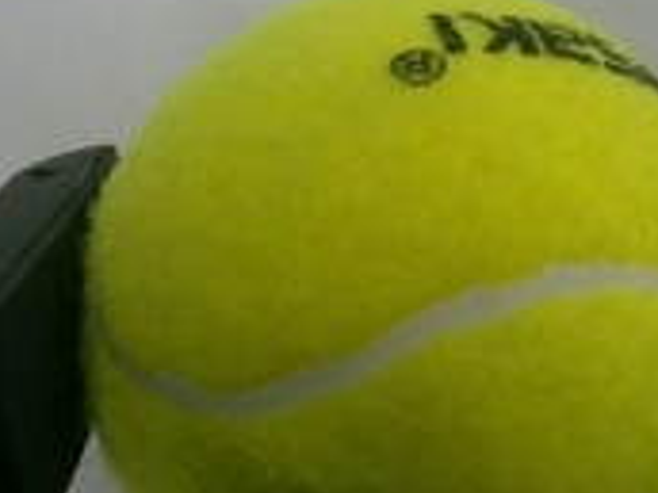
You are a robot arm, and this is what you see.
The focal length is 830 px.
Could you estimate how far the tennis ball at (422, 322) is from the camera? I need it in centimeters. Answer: 6.1
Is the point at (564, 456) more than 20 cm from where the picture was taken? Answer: no
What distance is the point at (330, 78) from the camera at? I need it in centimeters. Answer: 6.9
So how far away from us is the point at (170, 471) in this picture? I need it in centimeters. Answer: 7.1
